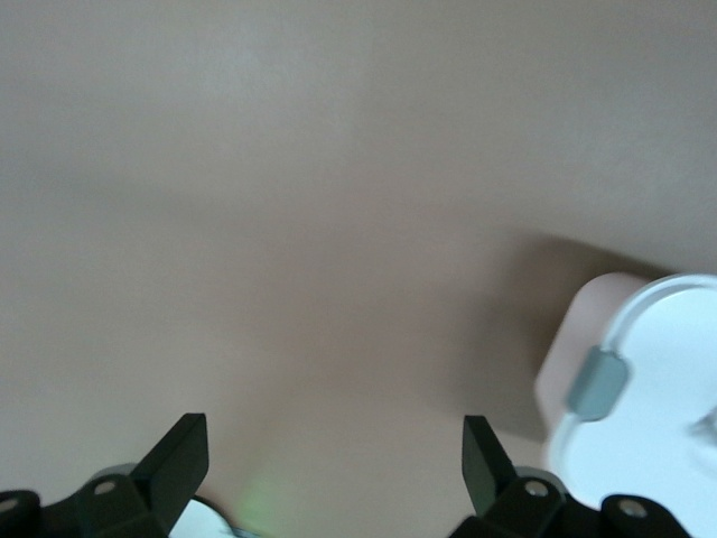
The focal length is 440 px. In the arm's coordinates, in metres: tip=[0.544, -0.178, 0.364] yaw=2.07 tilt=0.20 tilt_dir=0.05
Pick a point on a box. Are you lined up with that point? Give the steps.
Box: at (634, 405)
Going straight down, the gripper lands at: (380, 244)
Gap right in the picture ≈ 0.231 m
Gap up in the picture ≈ -0.112 m
Picture right, in the arm's axes = (cos(yaw), sin(yaw)) = (cos(2.07), sin(2.07)) = (-0.479, 0.878)
Picture up, in the arm's axes = (-sin(yaw), cos(yaw)) = (-0.878, -0.479)
Move = gap right × picture right + gap up × picture up = 0.231 × (-0.479, 0.878) + (-0.112) × (-0.878, -0.479) = (-0.012, 0.256) m
Target = tip + move = (0.544, -0.178) + (-0.012, 0.256) = (0.532, 0.078) m
Length of the move = √((-0.012)² + 0.256²) = 0.256 m
Lined up (within 0.02 m)? 0.256 ≥ 0.02, so no
